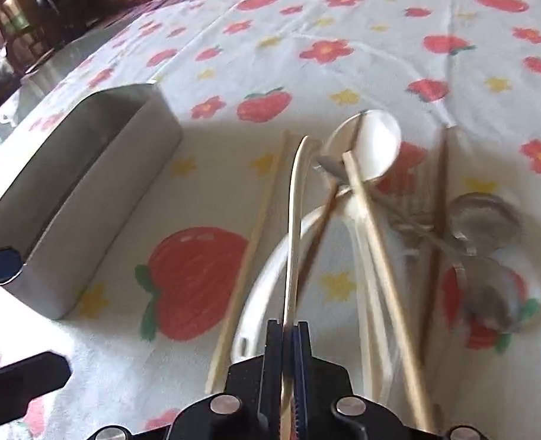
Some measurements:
Can you tell how far the surface at (354, 129) is from the camera?
Answer:
21.3 cm.
Which lies at a shorter distance from the camera: the surface at (236, 28) or the surface at (5, 404)?
Answer:
The surface at (5, 404).
What's the camera's distance to the surface at (107, 130)?
Answer:
35.9 cm.
Which one is more in the foreground, the surface at (16, 36) or the surface at (290, 166)?
Answer:
The surface at (290, 166).
